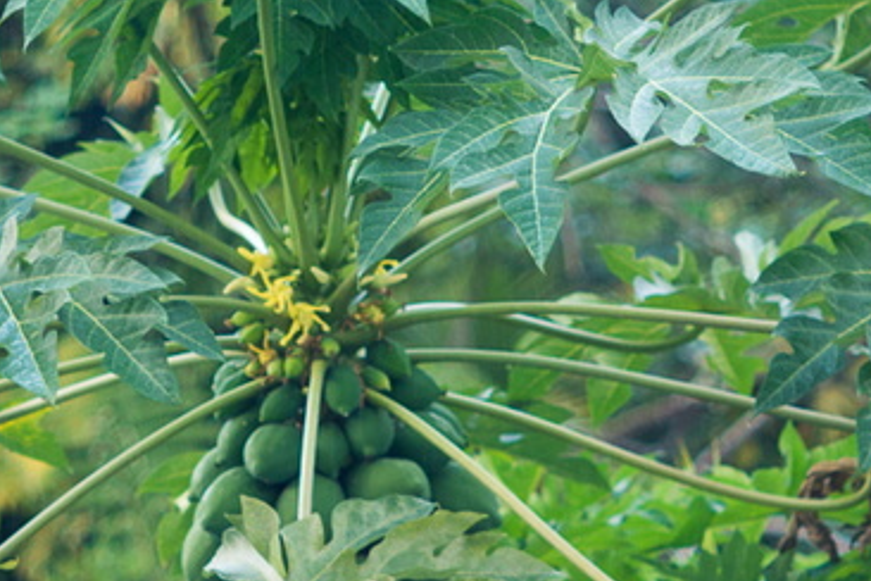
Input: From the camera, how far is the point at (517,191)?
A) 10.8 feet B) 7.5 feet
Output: B
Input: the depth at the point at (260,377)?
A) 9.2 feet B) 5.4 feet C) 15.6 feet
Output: A
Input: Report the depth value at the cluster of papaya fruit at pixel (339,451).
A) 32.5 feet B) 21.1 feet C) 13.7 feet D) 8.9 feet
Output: D
